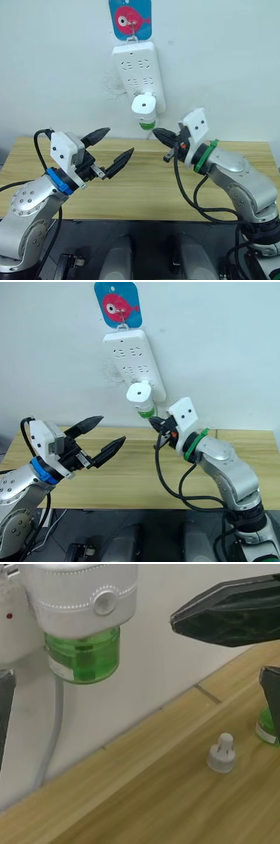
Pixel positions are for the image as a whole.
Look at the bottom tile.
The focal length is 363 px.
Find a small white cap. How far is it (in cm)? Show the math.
Pixel: (222, 752)
Edges: (210, 749), (236, 756)
Size in the image = √((236 - 210)² + (756 - 749)²) = 27 px
Physical size ≈ 2.6 cm
Distance = focal length × physical size / size in the image = 363 × 2.6 / 27 = 35.0 cm
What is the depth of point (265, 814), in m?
0.33
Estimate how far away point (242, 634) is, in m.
0.15
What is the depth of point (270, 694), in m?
0.10
